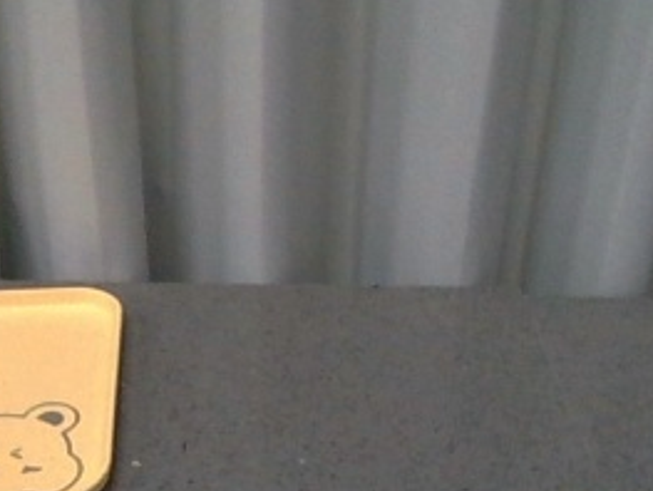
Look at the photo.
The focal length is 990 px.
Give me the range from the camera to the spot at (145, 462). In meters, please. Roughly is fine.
Roughly 0.53 metres.
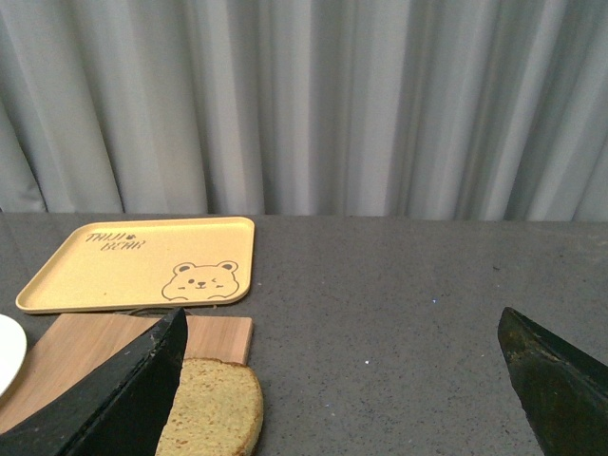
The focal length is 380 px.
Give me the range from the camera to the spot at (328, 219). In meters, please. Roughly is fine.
Roughly 0.71 metres.
